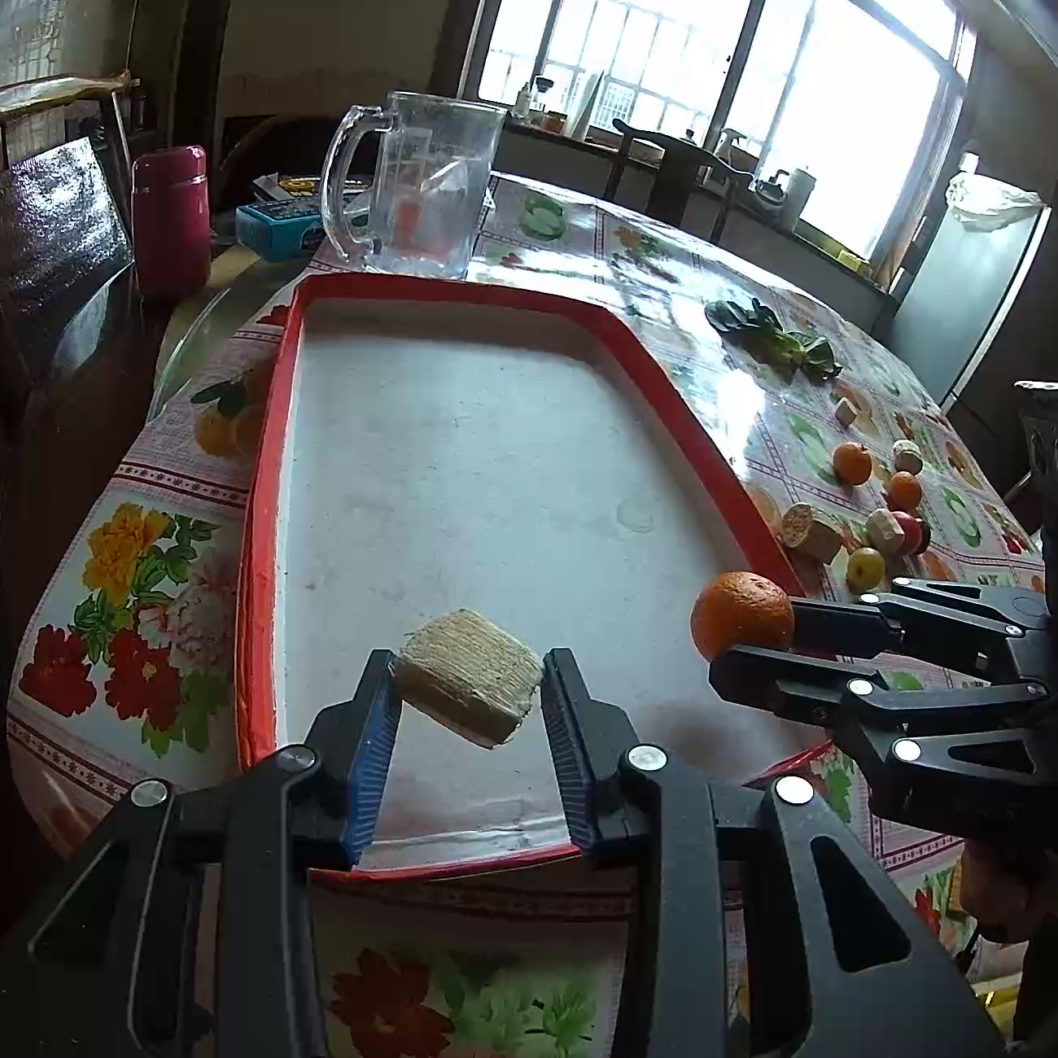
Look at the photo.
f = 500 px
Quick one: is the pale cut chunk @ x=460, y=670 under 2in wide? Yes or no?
yes
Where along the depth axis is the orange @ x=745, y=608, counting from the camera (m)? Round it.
0.14m
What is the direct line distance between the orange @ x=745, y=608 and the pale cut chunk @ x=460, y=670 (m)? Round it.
0.09m
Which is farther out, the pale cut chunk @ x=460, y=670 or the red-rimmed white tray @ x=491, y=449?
the red-rimmed white tray
